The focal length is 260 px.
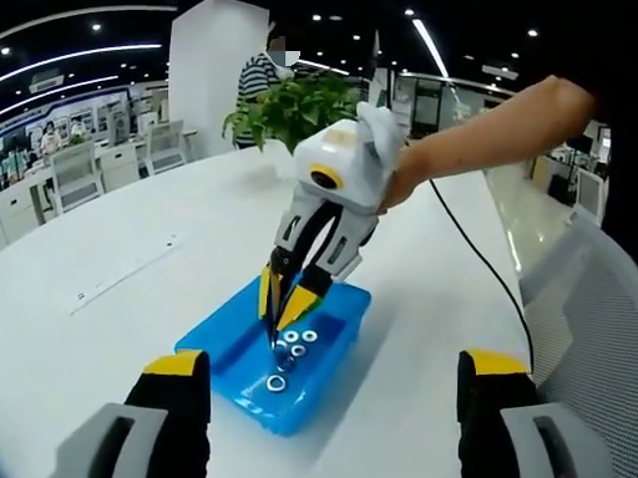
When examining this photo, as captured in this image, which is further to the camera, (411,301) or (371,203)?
(411,301)

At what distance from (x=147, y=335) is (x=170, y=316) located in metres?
0.041

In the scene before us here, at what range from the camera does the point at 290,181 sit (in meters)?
0.782

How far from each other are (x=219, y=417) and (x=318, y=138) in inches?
9.88

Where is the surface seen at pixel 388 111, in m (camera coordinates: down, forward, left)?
(-0.095, 0.175, -0.051)

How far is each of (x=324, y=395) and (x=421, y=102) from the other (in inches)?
264.15

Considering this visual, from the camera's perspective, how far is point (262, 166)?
95.0cm

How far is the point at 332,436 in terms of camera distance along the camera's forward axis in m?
0.176

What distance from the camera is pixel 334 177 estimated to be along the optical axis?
7.37 inches

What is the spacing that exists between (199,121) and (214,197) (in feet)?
8.793

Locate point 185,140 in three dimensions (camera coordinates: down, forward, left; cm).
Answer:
(-110.6, 255.4, 152.3)

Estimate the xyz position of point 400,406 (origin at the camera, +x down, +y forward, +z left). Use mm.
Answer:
(155, 199, -73)

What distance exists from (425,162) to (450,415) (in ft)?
0.843

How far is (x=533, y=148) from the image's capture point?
0.670ft

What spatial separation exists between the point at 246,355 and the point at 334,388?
96 millimetres

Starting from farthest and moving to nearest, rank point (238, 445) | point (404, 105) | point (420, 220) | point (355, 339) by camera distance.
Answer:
point (404, 105), point (420, 220), point (355, 339), point (238, 445)

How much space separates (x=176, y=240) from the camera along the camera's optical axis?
1.485ft

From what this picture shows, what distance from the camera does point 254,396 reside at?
0.207 m

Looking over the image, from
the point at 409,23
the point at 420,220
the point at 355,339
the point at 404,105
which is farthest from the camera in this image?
the point at 404,105

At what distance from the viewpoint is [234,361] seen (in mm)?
240

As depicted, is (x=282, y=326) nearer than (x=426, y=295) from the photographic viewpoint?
Yes

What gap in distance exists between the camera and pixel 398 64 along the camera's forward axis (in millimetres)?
4766
